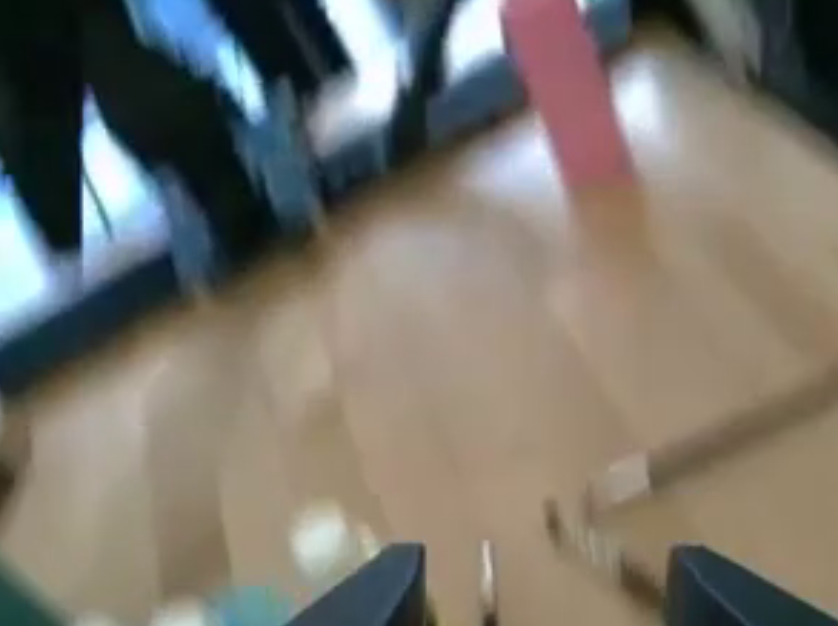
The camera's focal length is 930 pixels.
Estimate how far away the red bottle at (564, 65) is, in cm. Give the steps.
True size ≈ 4.8 cm
Endpoints: (523, 82), (598, 52)
Apparent size = √((598 - 523)² + (82 - 52)²) = 81 px
Distance = focal length · true size / apparent size = 930 · 4.8 / 81 = 55.1 cm
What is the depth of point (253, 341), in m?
0.660
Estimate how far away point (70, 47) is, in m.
0.281
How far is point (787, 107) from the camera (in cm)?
59.1
